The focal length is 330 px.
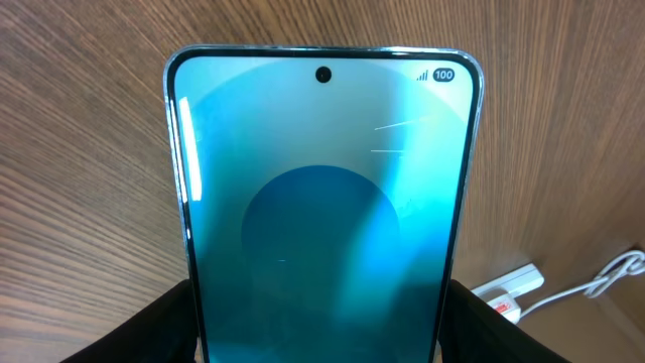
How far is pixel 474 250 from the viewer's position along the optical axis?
0.371 m

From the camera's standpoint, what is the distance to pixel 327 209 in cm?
8.1

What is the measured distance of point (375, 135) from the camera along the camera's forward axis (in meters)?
0.074

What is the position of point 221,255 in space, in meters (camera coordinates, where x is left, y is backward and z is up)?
(0.027, -0.086, -0.019)

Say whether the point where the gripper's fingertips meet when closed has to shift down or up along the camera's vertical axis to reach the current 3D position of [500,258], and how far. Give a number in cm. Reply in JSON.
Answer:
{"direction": "down", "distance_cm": 6.4}

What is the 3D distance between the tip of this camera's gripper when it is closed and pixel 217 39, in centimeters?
10.7

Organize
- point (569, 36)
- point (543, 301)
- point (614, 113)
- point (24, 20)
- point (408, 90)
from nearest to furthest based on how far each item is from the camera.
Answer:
point (408, 90)
point (24, 20)
point (569, 36)
point (614, 113)
point (543, 301)

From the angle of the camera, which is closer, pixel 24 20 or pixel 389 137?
pixel 389 137

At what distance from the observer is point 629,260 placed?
0.588 metres

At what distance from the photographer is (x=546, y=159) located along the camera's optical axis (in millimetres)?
275

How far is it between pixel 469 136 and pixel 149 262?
0.219 m

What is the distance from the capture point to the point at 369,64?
70 millimetres

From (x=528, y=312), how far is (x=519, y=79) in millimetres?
684

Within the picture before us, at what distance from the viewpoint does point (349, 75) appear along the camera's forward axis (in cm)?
7.1

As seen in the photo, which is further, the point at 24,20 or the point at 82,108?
the point at 82,108

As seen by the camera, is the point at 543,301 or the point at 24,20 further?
the point at 543,301

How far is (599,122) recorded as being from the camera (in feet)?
0.845

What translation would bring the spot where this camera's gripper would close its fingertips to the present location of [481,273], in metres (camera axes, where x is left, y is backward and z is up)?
(-0.214, -0.344, -0.090)

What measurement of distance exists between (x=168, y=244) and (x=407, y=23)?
19.0cm

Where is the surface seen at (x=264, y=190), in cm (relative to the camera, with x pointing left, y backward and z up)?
(1.4, -8.0, -0.2)

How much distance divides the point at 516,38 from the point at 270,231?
17.4 centimetres

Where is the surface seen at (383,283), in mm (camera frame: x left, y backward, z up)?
(-16, -87, -27)

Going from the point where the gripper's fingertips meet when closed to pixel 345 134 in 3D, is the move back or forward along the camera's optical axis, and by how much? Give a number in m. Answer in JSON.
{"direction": "back", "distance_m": 0.021}

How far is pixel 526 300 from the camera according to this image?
63.9 cm

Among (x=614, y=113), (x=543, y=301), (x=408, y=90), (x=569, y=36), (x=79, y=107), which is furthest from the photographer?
(x=543, y=301)

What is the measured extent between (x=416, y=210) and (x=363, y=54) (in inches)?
1.51
